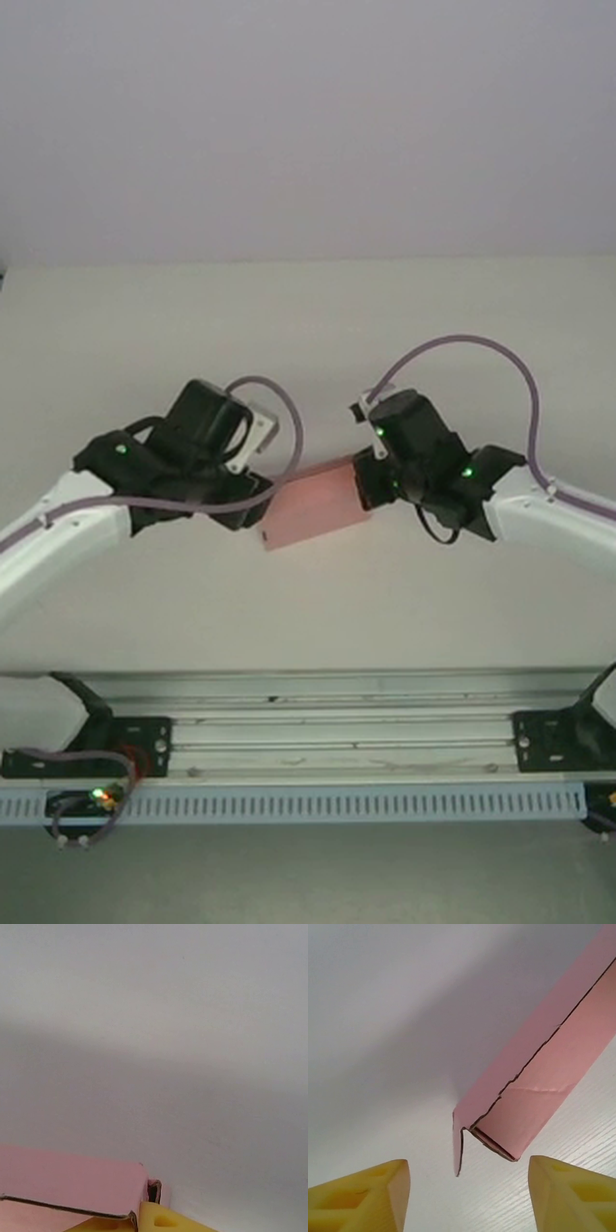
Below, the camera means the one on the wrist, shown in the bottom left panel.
Point (290, 1061) appears at a camera distance of 224 mm.
Point (217, 995) appears at a camera distance of 243 mm.
The range from the camera to point (236, 1020) is 236 mm.
Point (197, 1080) and point (217, 995) sit about 62 mm from each other.
Looking through the camera, point (157, 997) is about 245 mm away.
The Euclidean distance from point (157, 997) to point (290, 1061) measures 96 mm.
